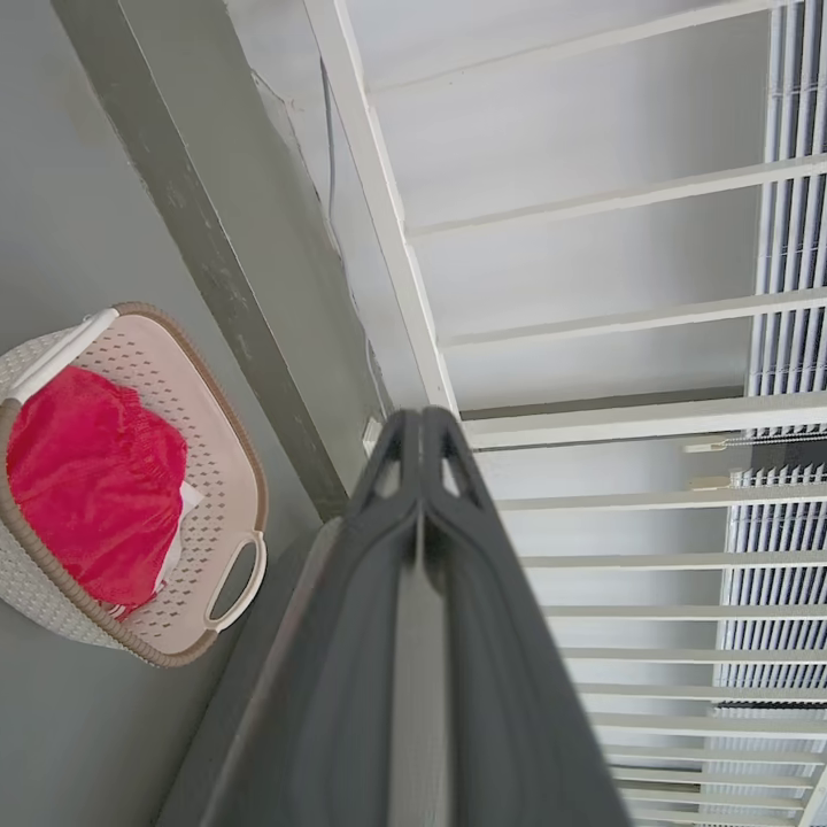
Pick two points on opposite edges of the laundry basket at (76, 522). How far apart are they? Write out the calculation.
Real span ≈ 24.5 cm
Edge pixels: (0, 596), (217, 388)
Apparent span = √((217 − 0)² + (596 − 388)²) = 301 px
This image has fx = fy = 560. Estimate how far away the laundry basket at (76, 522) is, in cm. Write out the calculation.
Distance from the camera = focal length × real span / apparent span = 560 × 24.5 / 301 = 45.6 cm
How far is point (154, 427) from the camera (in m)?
0.55
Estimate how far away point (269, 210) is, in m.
0.82
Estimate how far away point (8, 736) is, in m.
0.45
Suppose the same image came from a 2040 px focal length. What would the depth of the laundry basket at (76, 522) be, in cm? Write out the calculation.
Distance from the camera = focal length × real span / apparent span = 2040 × 24.5 / 301 = 166.0 cm
